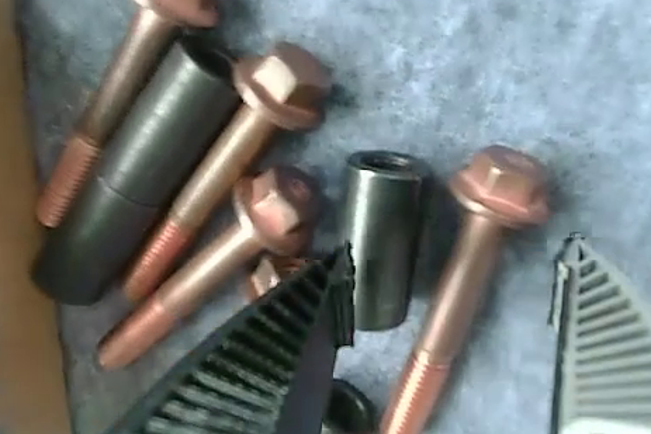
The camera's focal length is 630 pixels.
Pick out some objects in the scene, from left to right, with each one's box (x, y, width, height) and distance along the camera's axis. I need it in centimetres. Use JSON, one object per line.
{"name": "dark metal cylinder", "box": [32, 37, 207, 268], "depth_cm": 12.8}
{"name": "copper flange bolt", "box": [98, 166, 224, 203], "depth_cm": 12.7}
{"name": "copper flange bolt", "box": [124, 42, 206, 260], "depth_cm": 12.1}
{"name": "copper flange bolt", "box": [243, 254, 69, 48], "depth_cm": 13.7}
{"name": "dark metal cylinder", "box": [340, 150, 92, 181], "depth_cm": 12.3}

